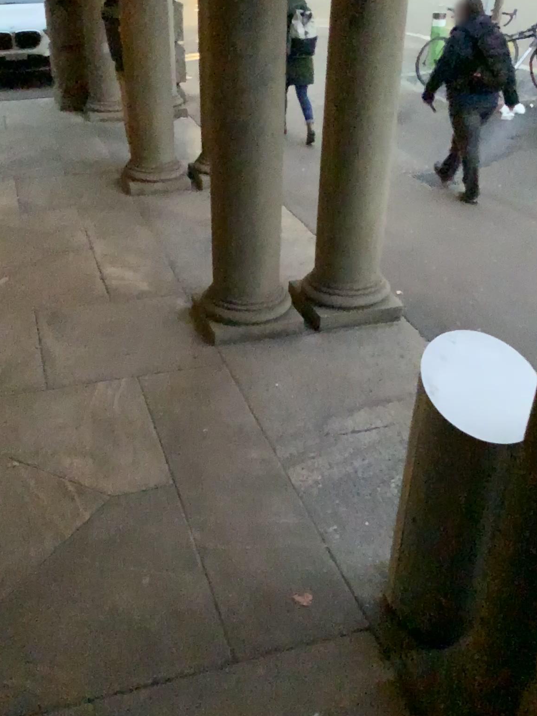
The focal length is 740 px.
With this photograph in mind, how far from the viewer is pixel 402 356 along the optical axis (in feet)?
14.4

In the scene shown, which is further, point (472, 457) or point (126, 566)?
point (126, 566)

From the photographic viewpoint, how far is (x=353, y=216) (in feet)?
14.5

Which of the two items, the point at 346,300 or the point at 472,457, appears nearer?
the point at 472,457

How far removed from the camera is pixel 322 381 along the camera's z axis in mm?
4112

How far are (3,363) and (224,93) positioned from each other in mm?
1925

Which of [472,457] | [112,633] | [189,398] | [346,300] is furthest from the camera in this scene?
[346,300]

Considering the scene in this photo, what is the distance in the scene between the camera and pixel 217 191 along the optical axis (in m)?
4.21

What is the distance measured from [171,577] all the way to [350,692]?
805 mm

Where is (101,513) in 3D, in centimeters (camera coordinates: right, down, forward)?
(-71, 67, 312)

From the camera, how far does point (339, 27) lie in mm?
4004

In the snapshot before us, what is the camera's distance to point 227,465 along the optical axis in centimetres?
343

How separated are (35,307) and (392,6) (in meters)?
2.74

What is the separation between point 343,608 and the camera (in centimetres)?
272

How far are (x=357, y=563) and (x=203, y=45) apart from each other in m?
2.74

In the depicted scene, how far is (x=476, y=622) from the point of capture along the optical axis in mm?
2023

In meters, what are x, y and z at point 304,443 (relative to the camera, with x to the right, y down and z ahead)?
(0.18, 0.42, 3.59)

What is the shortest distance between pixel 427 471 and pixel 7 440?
7.04 feet

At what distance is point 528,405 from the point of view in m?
1.89

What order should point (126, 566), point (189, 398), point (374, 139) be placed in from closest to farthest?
point (126, 566)
point (189, 398)
point (374, 139)

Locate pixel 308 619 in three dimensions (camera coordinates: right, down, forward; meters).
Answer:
(0.14, 0.95, 2.68)

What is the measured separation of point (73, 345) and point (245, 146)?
4.99ft
